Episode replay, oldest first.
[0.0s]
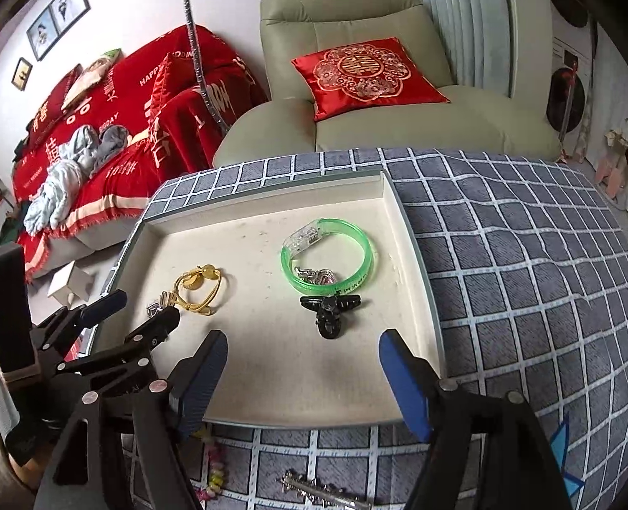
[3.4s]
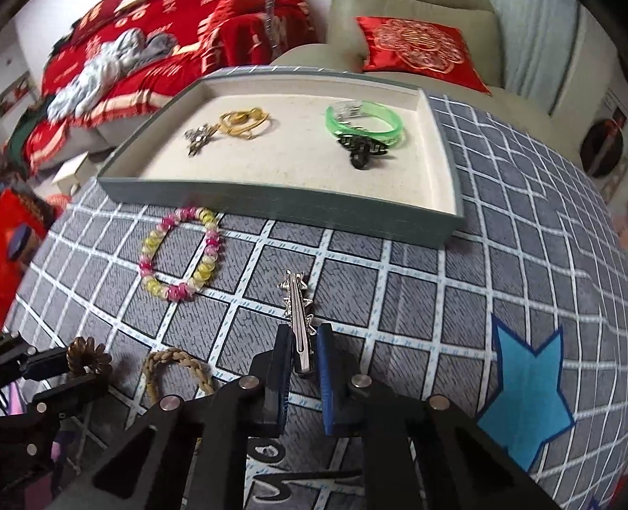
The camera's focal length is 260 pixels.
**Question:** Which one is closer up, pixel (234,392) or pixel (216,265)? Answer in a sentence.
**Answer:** Of the two, pixel (234,392) and pixel (216,265), the one nearest the camera is pixel (234,392).

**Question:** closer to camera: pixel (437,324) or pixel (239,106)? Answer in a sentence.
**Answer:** Between pixel (437,324) and pixel (239,106), the lens is nearest to pixel (437,324).

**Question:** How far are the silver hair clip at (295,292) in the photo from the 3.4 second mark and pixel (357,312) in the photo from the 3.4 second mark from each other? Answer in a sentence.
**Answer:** In the real scene, the silver hair clip at (295,292) in the photo from the 3.4 second mark and pixel (357,312) in the photo from the 3.4 second mark are separated by 3.6 cm, point to point.

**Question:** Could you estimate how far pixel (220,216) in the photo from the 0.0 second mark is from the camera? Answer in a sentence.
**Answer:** The z-distance from the camera to pixel (220,216) in the photo from the 0.0 second mark is 27.0 cm.

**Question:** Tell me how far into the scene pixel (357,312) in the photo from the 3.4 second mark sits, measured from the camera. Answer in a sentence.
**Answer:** The scene depth at pixel (357,312) in the photo from the 3.4 second mark is 13.8 cm.

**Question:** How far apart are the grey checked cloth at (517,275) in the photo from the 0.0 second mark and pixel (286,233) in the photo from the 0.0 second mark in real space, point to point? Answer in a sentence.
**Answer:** The vector from the grey checked cloth at (517,275) in the photo from the 0.0 second mark to pixel (286,233) in the photo from the 0.0 second mark has a length of 22.1 cm.

